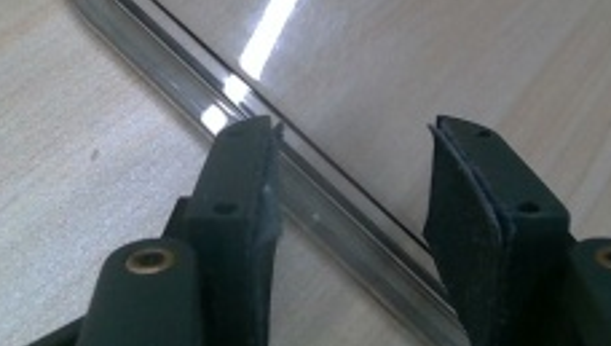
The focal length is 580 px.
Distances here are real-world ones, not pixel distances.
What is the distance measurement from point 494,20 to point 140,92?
3.62 inches

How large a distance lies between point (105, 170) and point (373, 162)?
55 millimetres

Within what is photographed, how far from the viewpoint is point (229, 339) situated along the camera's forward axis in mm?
74

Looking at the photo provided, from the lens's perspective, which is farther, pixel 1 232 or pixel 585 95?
pixel 585 95

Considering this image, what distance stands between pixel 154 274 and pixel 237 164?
2.2 cm

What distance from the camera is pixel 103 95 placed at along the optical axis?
0.115m

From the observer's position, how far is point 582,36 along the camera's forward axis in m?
0.156

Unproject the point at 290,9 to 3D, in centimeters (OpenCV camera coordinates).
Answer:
(-0.3, -3.8, 13.4)

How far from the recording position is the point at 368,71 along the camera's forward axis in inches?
5.28

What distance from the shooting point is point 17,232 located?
4.06 inches

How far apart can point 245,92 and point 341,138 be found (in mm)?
23

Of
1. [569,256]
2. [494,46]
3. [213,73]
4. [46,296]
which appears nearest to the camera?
[569,256]

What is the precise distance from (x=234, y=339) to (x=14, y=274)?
0.163 feet

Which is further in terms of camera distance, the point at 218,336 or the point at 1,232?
the point at 1,232

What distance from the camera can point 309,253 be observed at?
0.378 feet

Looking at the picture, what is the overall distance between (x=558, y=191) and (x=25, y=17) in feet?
0.405

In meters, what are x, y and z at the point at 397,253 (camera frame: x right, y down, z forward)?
(0.019, 0.016, 0.120)

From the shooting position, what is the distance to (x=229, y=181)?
78 mm

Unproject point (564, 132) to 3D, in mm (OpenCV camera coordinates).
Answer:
(63, -10, 143)

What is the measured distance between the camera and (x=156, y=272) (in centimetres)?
6.5

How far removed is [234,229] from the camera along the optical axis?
70mm

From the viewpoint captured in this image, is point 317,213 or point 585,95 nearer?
point 317,213

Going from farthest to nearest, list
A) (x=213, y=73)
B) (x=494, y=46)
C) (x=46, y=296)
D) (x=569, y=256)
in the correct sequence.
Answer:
(x=494, y=46) > (x=213, y=73) > (x=46, y=296) > (x=569, y=256)
